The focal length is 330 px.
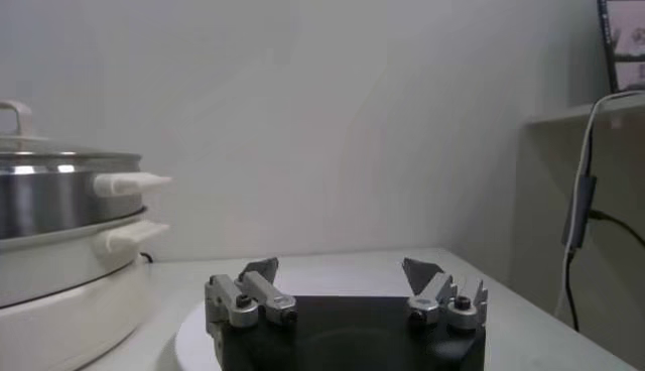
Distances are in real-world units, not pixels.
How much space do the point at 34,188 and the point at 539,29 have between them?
918mm

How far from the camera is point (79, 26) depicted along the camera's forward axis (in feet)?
2.13

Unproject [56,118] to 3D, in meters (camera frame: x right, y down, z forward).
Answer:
(-0.549, -0.139, 0.666)

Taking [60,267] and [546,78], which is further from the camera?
[546,78]

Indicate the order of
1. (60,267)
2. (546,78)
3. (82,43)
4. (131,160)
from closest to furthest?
(60,267) < (131,160) < (82,43) < (546,78)

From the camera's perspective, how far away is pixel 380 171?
72.6 cm

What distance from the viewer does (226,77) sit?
0.68 m

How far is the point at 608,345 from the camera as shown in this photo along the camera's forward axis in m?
0.74

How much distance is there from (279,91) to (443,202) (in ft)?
1.43

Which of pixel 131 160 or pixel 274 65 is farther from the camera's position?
pixel 274 65

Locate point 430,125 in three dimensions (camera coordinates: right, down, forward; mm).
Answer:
(230, -135, 725)

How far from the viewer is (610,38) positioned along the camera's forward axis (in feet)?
2.20

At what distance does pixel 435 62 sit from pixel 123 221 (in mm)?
654

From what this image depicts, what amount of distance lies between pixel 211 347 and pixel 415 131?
57.2 cm

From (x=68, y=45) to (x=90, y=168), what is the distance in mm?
493

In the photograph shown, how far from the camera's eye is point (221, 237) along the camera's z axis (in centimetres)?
71.1

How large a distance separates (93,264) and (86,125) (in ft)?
1.53

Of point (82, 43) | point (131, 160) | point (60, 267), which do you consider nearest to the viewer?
point (60, 267)

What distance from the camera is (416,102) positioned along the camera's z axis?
2.349ft

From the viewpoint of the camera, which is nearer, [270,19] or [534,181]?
[270,19]

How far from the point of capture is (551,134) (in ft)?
2.45

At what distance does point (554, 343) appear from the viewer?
361 mm

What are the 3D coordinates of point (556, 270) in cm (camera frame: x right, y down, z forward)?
(55.5, 20.1, 78.7)
